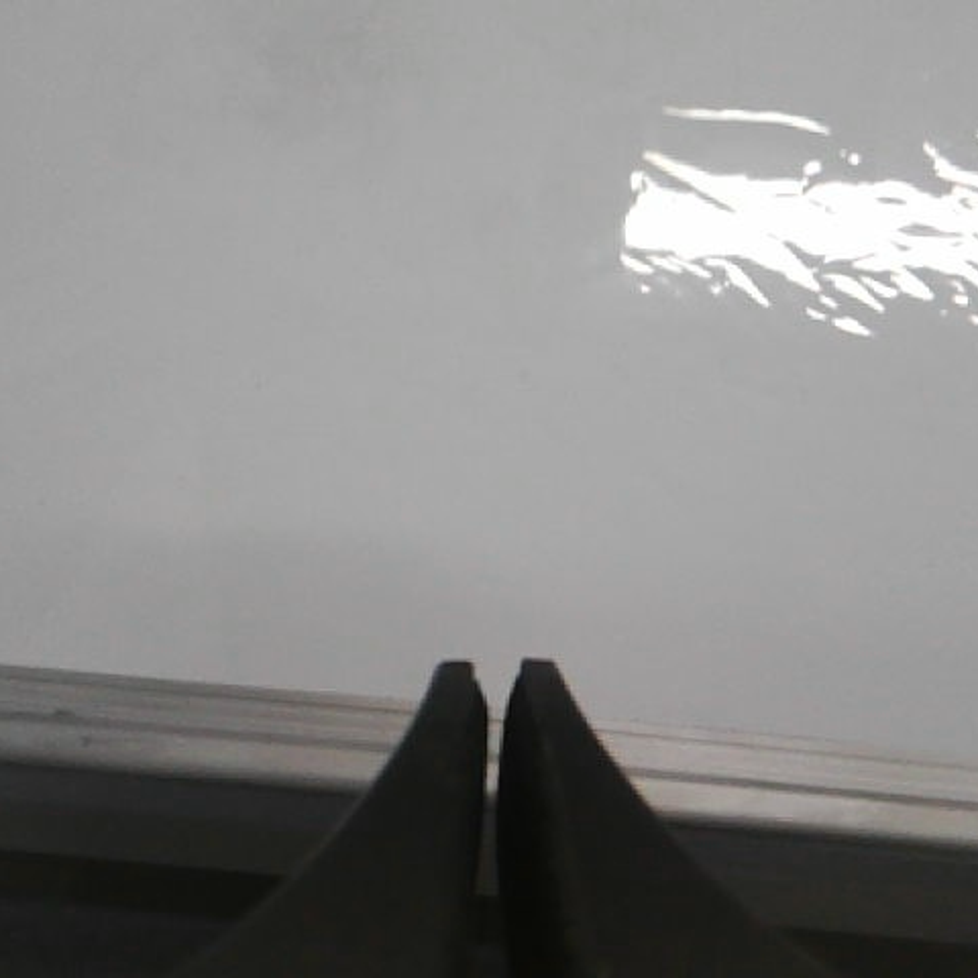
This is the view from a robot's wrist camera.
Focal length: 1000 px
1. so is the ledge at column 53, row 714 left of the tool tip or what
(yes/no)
yes
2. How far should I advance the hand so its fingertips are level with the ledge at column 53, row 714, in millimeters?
89 mm
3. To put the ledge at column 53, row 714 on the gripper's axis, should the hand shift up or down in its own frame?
down
